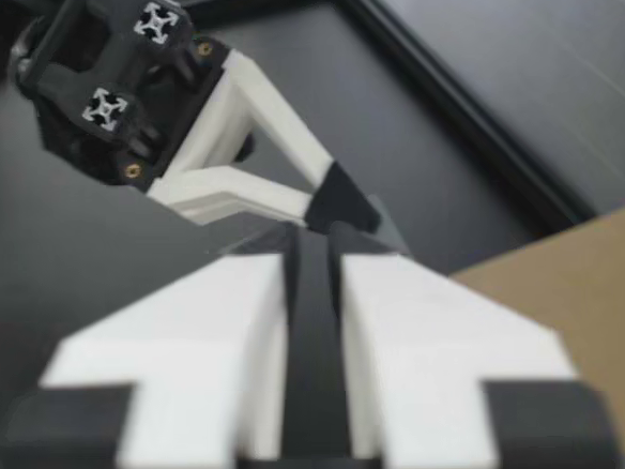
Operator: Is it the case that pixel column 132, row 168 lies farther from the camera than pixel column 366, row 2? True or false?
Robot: False.
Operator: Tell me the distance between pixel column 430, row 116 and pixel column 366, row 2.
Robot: Approximately 13.4 cm.
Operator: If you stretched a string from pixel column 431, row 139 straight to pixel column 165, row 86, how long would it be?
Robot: Approximately 31.2 cm.
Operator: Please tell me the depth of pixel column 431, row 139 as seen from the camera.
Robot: Approximately 54.0 cm.
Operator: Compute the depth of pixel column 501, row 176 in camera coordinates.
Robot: Approximately 51.7 cm.
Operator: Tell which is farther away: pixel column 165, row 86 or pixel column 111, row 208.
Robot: Pixel column 111, row 208.
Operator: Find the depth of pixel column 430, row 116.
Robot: Approximately 55.8 cm.
